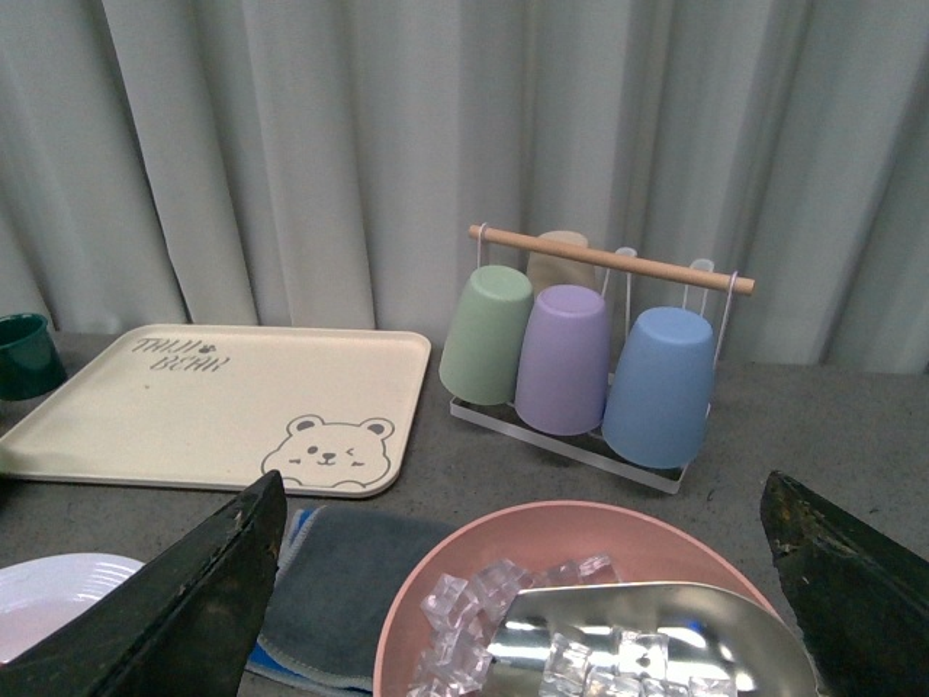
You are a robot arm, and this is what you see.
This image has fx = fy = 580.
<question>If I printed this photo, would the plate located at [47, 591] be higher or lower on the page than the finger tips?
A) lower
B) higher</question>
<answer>A) lower</answer>
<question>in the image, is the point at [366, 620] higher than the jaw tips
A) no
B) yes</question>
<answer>A) no</answer>
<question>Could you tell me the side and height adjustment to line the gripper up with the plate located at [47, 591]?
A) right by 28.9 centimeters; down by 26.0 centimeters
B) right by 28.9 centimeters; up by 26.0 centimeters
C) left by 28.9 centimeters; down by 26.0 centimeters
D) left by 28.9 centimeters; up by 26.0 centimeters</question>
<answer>C) left by 28.9 centimeters; down by 26.0 centimeters</answer>
